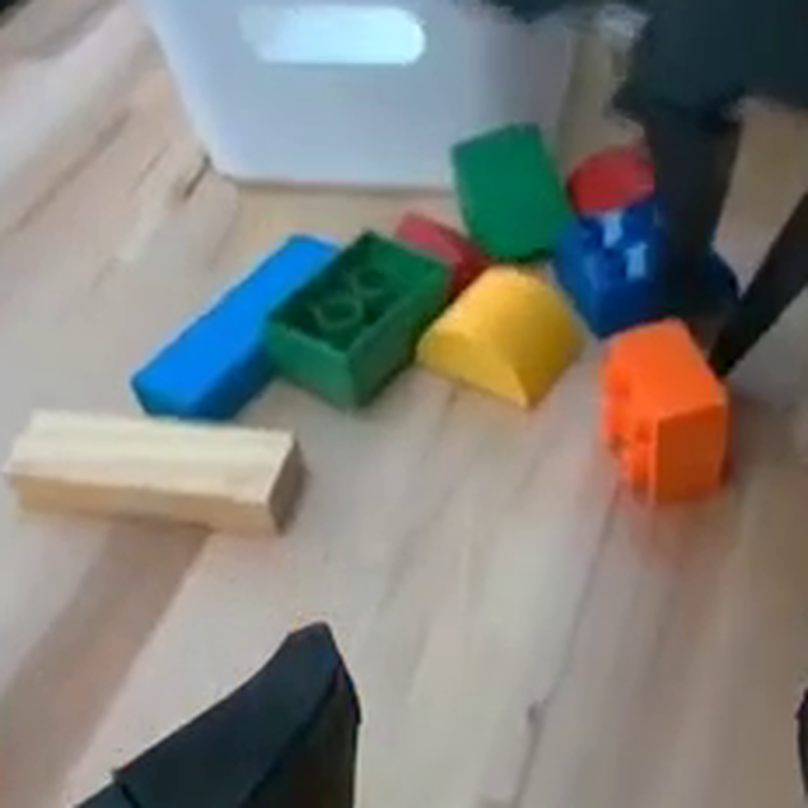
Would the orange brick at pixel (662, 400) make it through a 3 in-wide passage? Yes or no?
yes
Please tell me the depth of the blue block at pixel (204, 376) as seen from the camera. I need it in inches. Reply in plain English.
It's about 12.4 in away.
When you look at this picture and think about how far things are from the camera, which would you say is nearer, the white plastic tub or the orange brick at pixel (662, 400)? Reply in plain English.
It's the orange brick.
